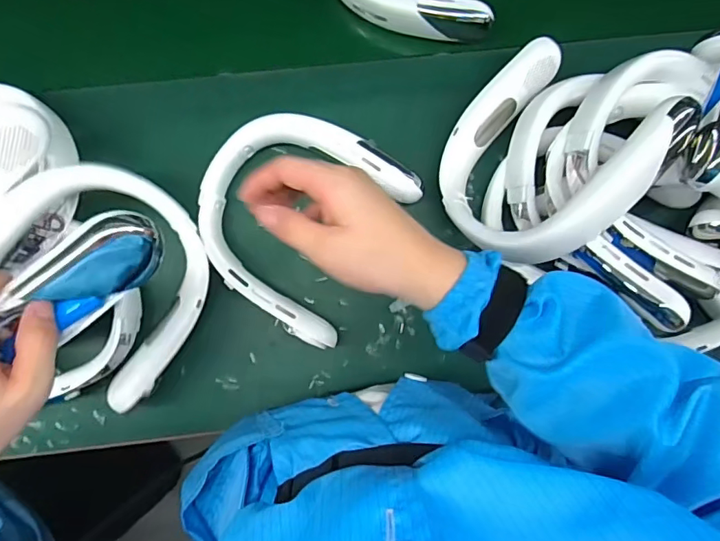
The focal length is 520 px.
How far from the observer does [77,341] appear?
53.8 cm

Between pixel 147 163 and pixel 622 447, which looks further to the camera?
pixel 147 163

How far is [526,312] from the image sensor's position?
30.4 cm

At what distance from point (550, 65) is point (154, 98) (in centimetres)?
41.4

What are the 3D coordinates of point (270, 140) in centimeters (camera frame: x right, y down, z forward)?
(-9.2, -13.4, 53.7)

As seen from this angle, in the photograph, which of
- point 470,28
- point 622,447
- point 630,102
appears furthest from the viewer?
point 470,28

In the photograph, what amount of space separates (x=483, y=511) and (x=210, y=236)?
1.231 ft

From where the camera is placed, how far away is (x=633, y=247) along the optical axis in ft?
1.554

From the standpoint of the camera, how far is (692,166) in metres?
0.424

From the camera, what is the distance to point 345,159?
53.2 centimetres

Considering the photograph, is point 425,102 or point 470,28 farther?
point 425,102

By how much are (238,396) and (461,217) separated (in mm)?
306

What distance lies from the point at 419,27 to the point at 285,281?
0.310 metres

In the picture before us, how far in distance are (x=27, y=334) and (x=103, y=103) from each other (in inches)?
12.74

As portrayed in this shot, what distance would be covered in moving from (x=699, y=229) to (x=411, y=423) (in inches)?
13.80

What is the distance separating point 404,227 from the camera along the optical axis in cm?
31.1

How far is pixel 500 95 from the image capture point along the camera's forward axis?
0.528 m

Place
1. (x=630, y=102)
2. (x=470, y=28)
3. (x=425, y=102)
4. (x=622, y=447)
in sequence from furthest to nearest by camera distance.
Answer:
(x=425, y=102)
(x=470, y=28)
(x=630, y=102)
(x=622, y=447)

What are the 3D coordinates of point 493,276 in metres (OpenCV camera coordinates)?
(0.082, 0.004, 0.314)

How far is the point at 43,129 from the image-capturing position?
0.446 meters

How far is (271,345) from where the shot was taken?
0.564m

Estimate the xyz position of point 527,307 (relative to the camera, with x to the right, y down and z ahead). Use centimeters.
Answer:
(10.0, 2.2, 30.3)
